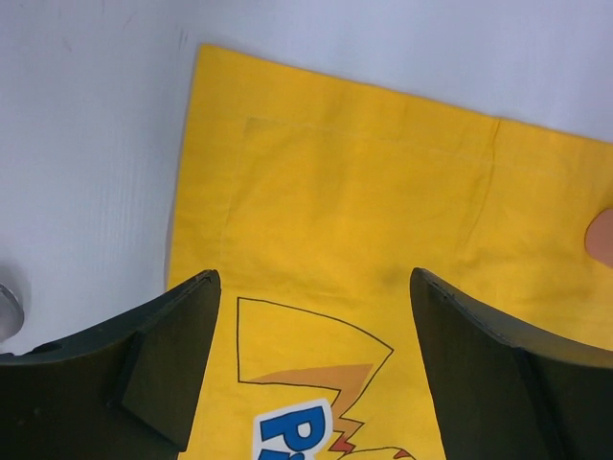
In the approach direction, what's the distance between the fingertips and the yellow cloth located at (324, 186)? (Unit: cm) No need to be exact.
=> 16 cm
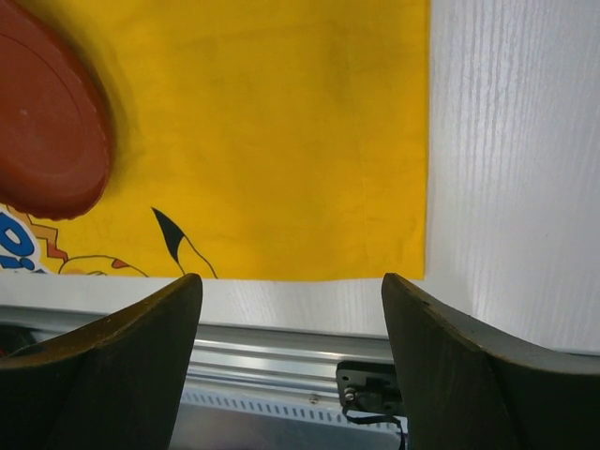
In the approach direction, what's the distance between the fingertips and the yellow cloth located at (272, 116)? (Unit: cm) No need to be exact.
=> 13 cm
